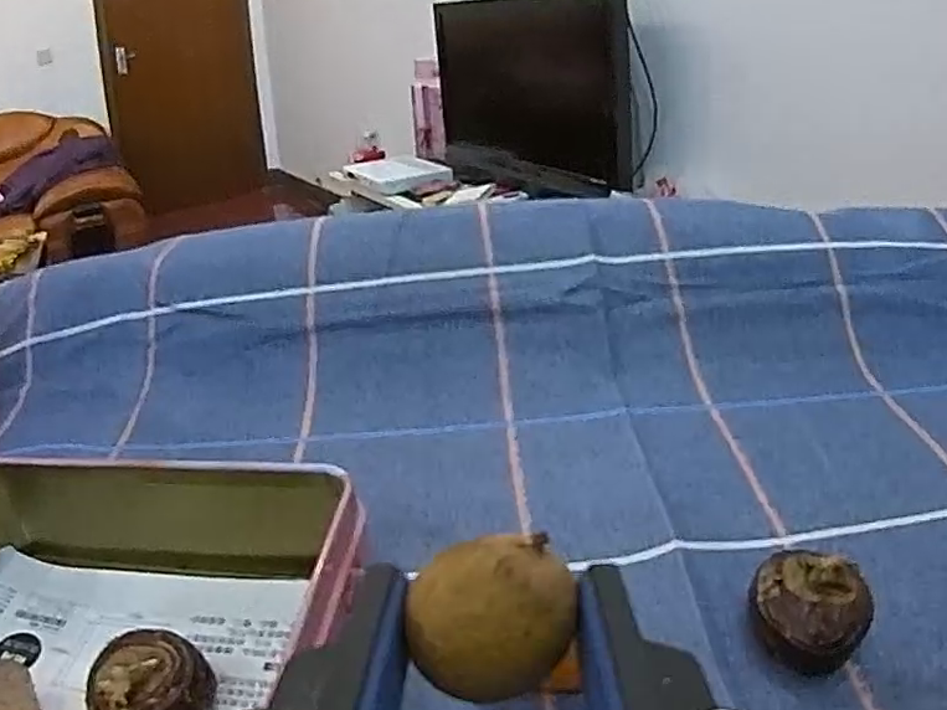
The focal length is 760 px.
In the comparison between the brown round fruit at (492, 617) and the open tin at (166, 497), the closer to the camera is the brown round fruit.
The true width of the brown round fruit at (492, 617) is 25 mm.
The estimated depth of the blue checked cloth at (761, 355) from the camera is 348 mm.
